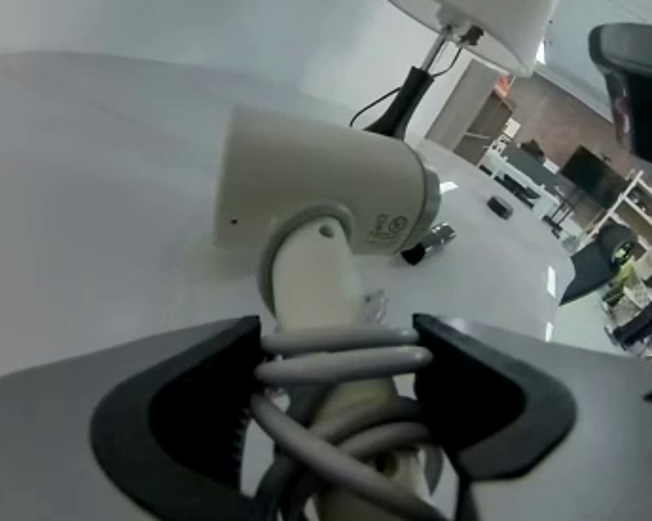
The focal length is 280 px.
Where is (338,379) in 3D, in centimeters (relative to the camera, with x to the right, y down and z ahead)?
(0.4, 3.9, 9.3)

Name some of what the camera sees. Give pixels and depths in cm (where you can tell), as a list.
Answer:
- hair dryer (323, 188): 12.2 cm
- grey cord (340, 366)

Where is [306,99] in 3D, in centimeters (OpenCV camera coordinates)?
(-3.7, -27.8, 44.3)

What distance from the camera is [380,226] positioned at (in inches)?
5.31

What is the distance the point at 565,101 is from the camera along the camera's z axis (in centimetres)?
320.2

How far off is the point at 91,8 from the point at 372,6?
1.607ft

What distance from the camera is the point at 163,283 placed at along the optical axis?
0.142 m

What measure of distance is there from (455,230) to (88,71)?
469mm

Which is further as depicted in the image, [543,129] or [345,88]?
[543,129]

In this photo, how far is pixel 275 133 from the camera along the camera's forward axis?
11.3 centimetres

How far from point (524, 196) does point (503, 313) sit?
380.4cm

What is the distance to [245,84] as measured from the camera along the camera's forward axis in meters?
0.368

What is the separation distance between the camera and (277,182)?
0.118 metres

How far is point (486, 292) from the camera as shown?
0.265 m

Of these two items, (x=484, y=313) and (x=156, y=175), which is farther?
(x=484, y=313)

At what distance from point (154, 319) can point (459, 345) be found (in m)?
0.129

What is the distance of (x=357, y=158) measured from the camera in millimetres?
120

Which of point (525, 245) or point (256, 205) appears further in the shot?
point (525, 245)
